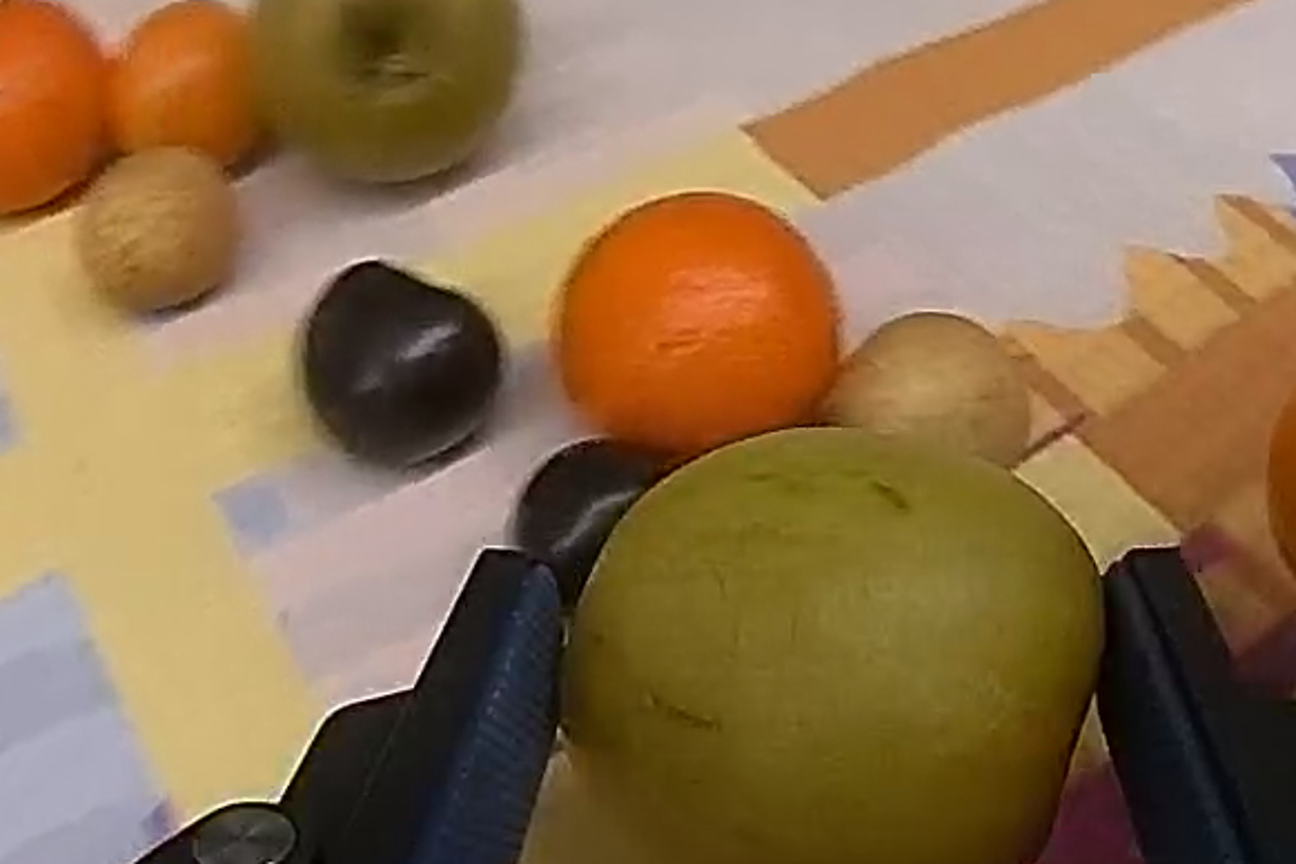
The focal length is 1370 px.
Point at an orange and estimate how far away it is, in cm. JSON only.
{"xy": [700, 312], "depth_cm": 17.7}
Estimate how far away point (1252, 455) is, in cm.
20.5
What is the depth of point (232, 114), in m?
0.223
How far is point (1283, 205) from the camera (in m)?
0.250
